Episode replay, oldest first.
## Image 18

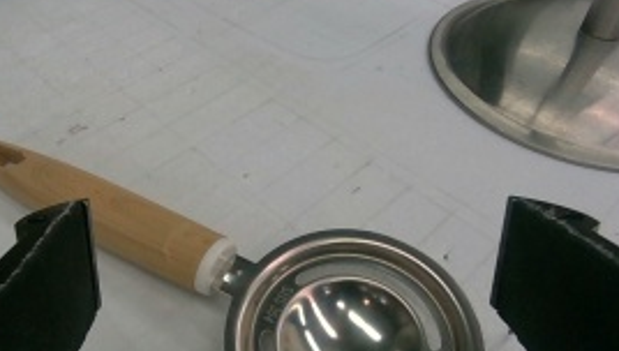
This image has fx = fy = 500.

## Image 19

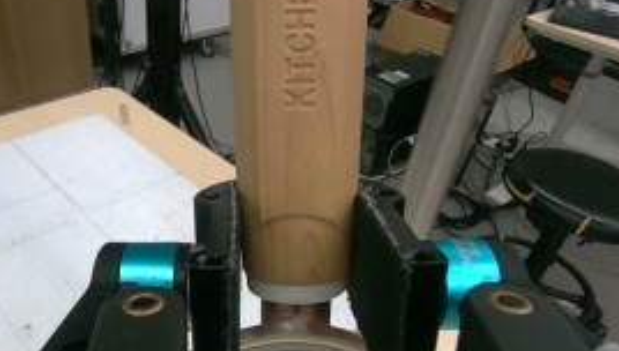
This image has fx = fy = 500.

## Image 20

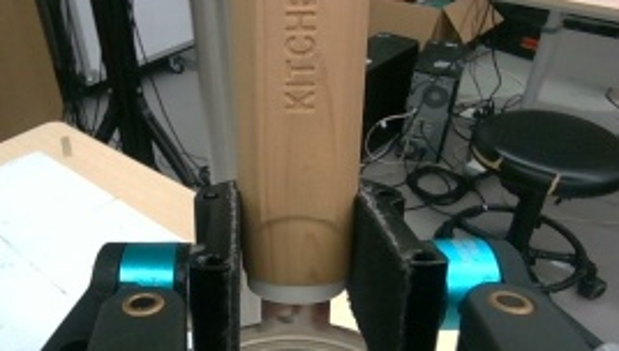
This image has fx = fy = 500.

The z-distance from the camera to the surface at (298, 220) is 10 centimetres.
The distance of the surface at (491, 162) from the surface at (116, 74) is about 104 centimetres.
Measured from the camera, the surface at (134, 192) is 63 centimetres away.
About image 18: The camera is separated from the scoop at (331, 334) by 15 centimetres.
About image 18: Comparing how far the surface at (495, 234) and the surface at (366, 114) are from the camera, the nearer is the surface at (495, 234).
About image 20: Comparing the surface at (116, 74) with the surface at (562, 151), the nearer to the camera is the surface at (562, 151).
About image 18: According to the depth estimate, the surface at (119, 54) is 26 centimetres from the camera.
